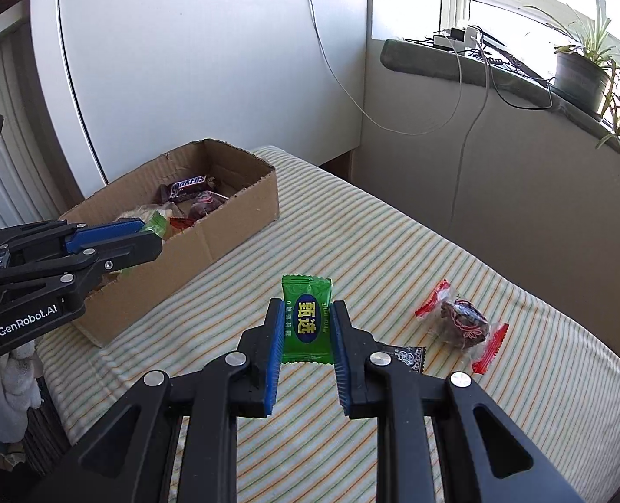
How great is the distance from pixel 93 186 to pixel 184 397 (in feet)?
1.18

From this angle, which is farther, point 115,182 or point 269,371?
point 115,182

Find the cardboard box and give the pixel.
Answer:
(232, 227)

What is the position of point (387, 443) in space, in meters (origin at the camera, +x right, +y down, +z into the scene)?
(0.018, 0.044, 0.048)

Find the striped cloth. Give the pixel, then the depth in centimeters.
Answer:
[389,243], 27.4 centimeters

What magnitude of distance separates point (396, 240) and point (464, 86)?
0.41 m

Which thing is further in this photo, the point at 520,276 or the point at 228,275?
the point at 520,276

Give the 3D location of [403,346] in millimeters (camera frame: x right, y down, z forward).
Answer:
(76, 78, 199)

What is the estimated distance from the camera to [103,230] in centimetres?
13.4

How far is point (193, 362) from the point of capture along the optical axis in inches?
7.33

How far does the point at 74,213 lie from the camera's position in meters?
0.23

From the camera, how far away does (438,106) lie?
0.47 meters

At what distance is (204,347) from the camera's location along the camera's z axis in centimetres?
19.6

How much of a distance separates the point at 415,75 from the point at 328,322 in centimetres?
59.4

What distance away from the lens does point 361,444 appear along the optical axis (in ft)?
0.49

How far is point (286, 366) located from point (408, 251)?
16.7 cm

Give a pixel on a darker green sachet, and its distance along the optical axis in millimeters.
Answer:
(306,320), 117 millimeters

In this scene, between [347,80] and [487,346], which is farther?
[347,80]

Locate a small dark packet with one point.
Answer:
(408, 355)

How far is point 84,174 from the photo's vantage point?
9.85 inches

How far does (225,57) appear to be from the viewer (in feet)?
1.04
